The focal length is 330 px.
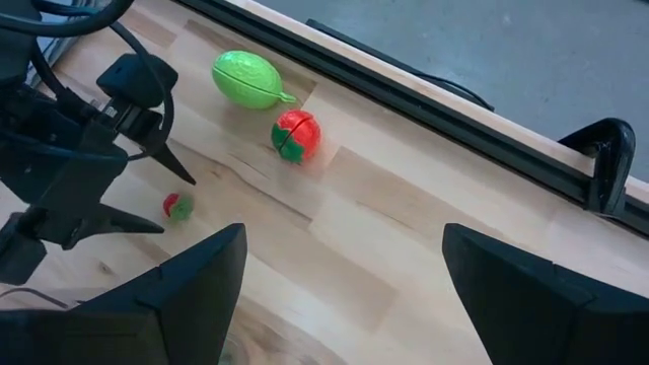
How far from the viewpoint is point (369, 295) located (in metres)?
0.286

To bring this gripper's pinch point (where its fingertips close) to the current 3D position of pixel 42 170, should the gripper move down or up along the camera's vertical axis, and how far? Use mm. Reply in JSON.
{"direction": "up", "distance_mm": 24}

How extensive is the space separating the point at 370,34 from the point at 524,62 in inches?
21.86

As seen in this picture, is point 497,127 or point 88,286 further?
point 88,286

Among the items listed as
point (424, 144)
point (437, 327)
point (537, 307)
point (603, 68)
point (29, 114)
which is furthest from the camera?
point (603, 68)

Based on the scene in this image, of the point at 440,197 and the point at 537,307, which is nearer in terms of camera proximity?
the point at 537,307

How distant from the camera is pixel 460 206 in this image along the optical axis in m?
0.291

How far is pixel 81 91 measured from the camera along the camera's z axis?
0.369 m

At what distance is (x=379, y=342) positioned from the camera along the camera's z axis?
0.911 feet

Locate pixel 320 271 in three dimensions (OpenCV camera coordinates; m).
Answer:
(-0.002, 0.080, 0.296)

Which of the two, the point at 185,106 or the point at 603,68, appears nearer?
the point at 185,106

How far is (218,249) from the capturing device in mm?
83

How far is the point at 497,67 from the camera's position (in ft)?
3.810

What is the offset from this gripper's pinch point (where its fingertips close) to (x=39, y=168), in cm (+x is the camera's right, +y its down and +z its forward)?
(-16.7, -2.5, 7.1)

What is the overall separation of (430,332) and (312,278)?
108mm

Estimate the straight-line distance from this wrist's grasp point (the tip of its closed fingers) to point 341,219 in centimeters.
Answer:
19.4

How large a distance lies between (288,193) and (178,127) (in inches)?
5.45

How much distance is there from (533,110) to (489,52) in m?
0.260

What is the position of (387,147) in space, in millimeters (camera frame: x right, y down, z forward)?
(61, -31, 310)

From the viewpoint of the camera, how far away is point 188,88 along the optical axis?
0.351 m

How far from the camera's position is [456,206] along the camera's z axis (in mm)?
291

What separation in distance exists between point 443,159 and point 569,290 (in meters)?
0.248

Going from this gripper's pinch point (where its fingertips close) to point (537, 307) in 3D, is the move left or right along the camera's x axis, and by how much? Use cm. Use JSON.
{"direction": "right", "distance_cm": 3.5}

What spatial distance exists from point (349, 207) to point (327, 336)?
0.113m

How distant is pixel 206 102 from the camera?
34.5 centimetres

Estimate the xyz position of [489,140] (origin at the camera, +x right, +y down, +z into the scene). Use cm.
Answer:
(14.5, -3.6, 28.7)

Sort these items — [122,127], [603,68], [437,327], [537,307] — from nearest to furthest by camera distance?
[537,307]
[122,127]
[437,327]
[603,68]
